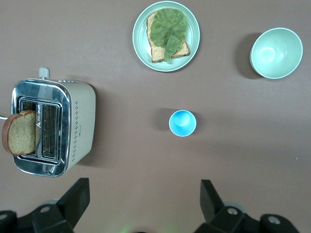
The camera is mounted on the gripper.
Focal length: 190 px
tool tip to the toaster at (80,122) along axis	0.354 m
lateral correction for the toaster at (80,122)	left
